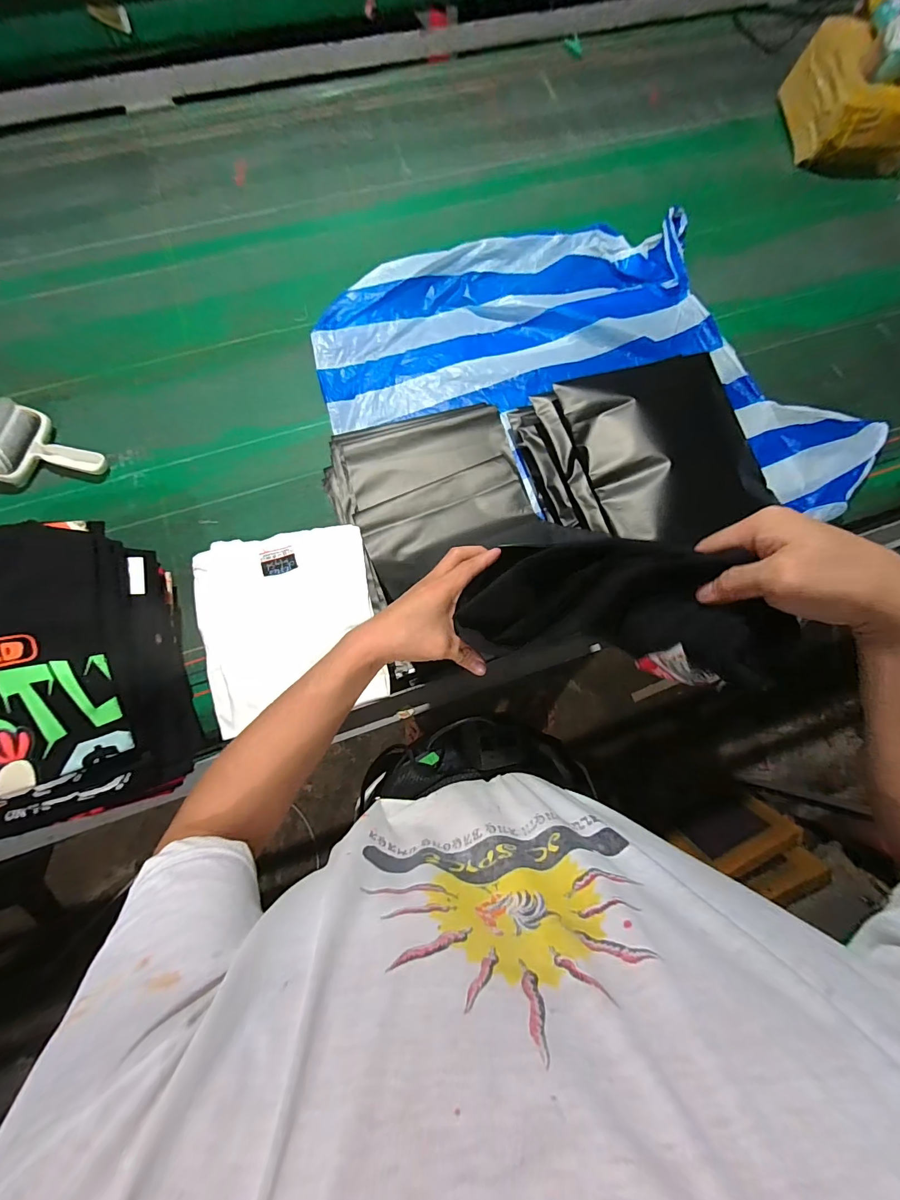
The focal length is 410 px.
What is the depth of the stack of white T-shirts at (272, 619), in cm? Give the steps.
Opposite edges: (214, 542), (243, 731)
Real span: about 27.3 cm
Span in pixels = sqrt((243 - 214)^2 + (731 - 542)^2) = 191 px
Depth = focal length * real span / span in pixels = 410 * 27.3 / 191 = 58.6 cm
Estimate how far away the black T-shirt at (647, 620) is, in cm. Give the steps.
Opposite edges: (461, 593), (798, 633)
Real span: about 28.1 cm
Span in pixels = sqrt((798 - 461)^2 + (633 - 593)^2) = 339 px
Depth = focal length * real span / span in pixels = 410 * 28.1 / 339 = 34.0 cm
